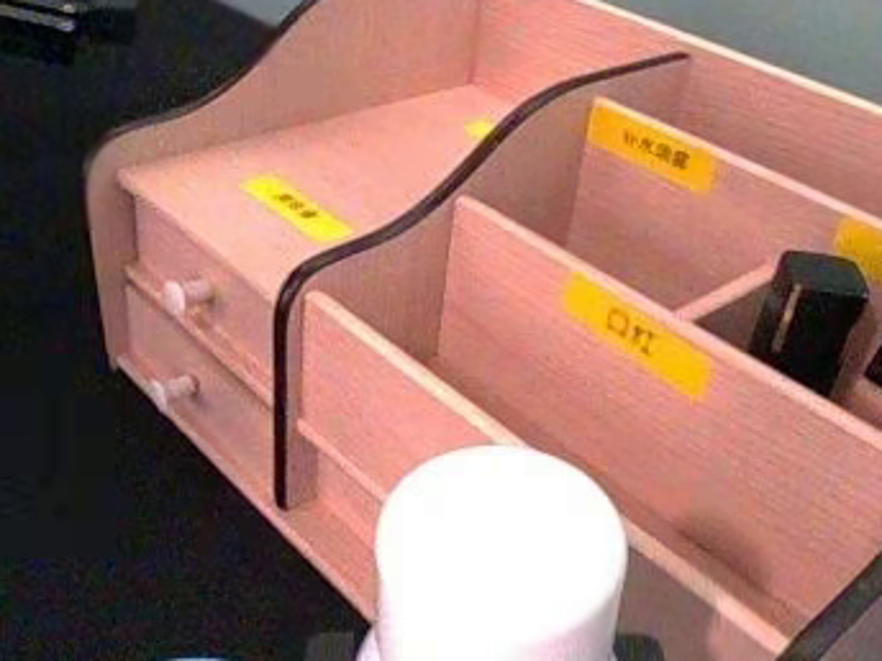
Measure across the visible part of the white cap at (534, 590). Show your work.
True size ≈ 3.0 cm
Edge pixels: (380, 590), (619, 590)
Apparent size = 619 − 380 = 239 px
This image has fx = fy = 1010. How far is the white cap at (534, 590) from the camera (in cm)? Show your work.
Distance from the camera = focal length × true size ÷ apparent size = 1010 × 3.0 ÷ 239 = 12.7 cm
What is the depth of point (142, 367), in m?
0.38
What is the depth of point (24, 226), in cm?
47.8
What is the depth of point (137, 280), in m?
0.36
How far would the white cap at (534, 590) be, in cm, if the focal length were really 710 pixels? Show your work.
Distance from the camera = focal length × true size ÷ apparent size = 710 × 3.0 ÷ 239 = 8.9 cm
